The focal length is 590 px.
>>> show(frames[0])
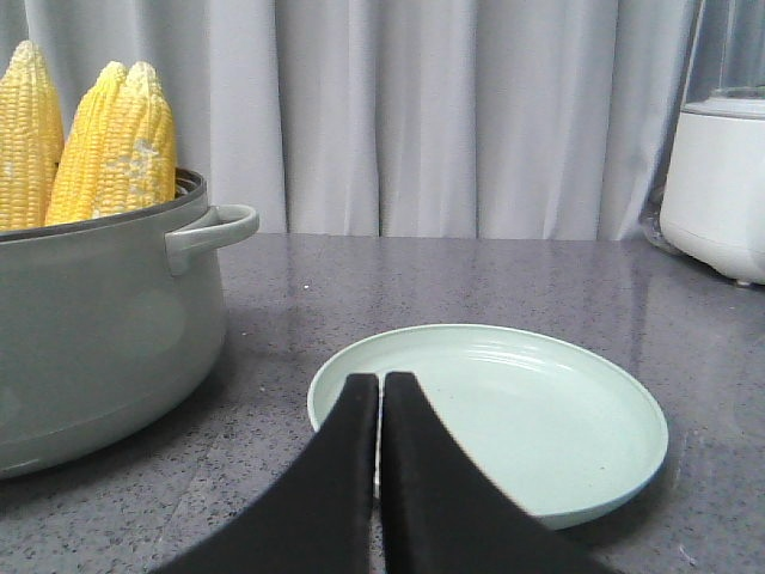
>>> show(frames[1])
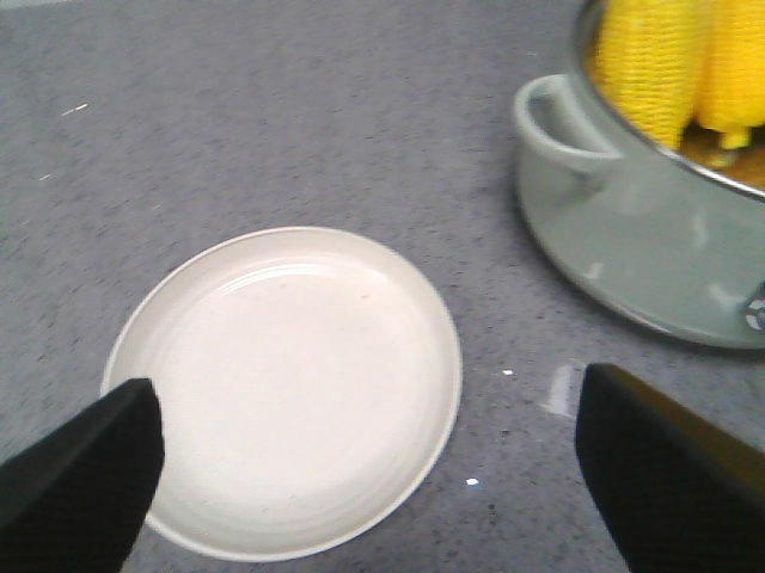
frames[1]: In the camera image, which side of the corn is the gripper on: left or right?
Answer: left
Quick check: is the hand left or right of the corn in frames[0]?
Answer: right
